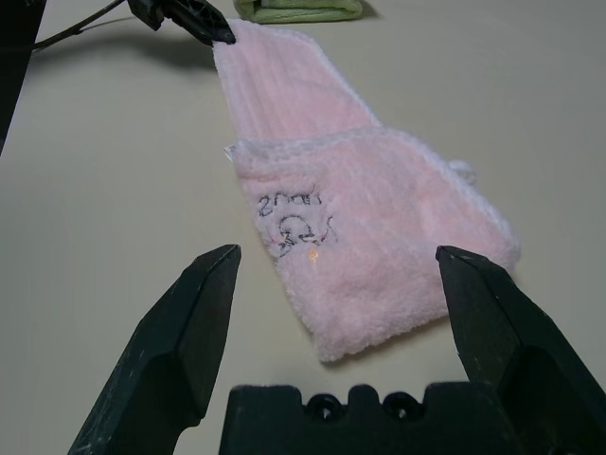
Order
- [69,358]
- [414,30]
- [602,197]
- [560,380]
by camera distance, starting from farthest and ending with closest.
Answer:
1. [414,30]
2. [602,197]
3. [69,358]
4. [560,380]

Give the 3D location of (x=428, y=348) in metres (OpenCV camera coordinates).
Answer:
(0.067, 0.061, 0.190)

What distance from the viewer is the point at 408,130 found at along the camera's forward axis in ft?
1.057

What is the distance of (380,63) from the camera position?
0.411m

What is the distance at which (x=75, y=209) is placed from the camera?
0.775 ft

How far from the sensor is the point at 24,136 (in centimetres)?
28.4

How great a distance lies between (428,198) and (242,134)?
0.149 m

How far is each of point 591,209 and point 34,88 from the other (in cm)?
46.9

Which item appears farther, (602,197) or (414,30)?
(414,30)

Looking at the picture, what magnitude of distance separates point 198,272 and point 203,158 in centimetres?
19.7

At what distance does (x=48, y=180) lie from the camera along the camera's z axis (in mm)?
253

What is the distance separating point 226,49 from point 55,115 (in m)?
0.172

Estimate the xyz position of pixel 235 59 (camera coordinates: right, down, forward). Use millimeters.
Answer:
(-62, -170, 370)

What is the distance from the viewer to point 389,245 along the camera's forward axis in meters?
0.210

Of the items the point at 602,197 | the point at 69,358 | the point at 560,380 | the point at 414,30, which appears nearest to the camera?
the point at 560,380

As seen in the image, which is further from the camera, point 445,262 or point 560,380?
point 445,262

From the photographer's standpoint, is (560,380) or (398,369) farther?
(398,369)

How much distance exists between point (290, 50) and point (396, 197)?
23.9cm

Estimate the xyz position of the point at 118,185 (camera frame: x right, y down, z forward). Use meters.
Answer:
(-0.122, -0.030, 0.254)

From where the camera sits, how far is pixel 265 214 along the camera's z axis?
225mm

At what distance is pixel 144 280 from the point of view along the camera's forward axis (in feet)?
0.674

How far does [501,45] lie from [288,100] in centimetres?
32.7

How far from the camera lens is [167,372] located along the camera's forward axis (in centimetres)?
7.6
